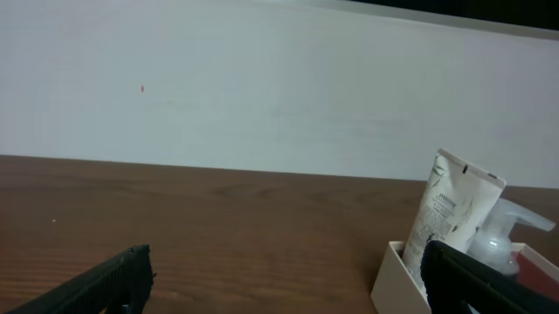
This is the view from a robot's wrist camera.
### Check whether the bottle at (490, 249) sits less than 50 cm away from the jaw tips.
yes

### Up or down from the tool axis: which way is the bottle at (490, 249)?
down

